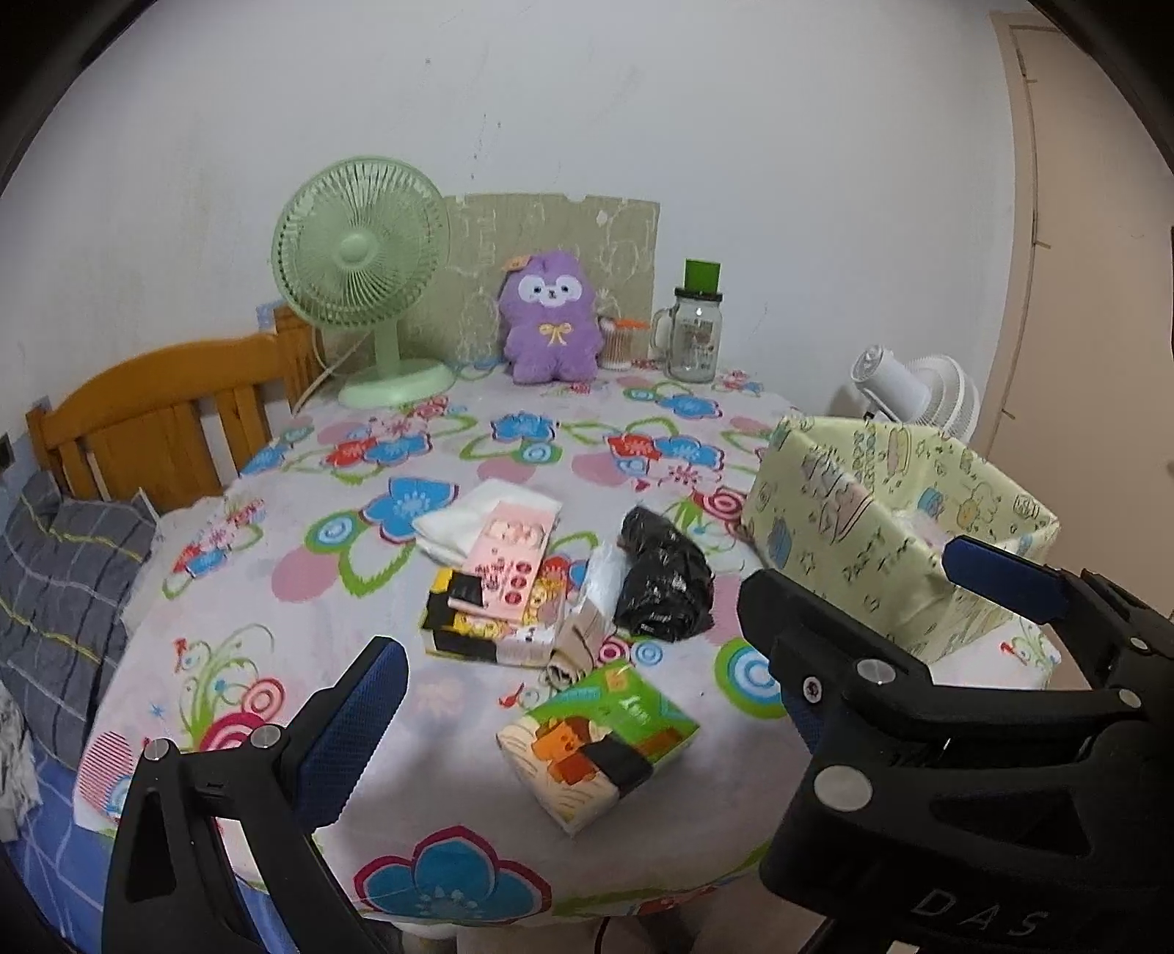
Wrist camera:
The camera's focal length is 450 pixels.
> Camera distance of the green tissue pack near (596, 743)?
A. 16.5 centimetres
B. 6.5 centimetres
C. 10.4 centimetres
A
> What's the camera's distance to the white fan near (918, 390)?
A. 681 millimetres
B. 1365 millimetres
A
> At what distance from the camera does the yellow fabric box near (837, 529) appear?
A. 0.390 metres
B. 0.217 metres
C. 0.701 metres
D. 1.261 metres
B
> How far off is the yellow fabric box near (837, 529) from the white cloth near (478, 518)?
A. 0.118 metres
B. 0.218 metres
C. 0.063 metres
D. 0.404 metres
B
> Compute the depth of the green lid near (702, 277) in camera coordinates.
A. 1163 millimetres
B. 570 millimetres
B
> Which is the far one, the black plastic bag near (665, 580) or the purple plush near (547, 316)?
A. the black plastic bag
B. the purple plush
B
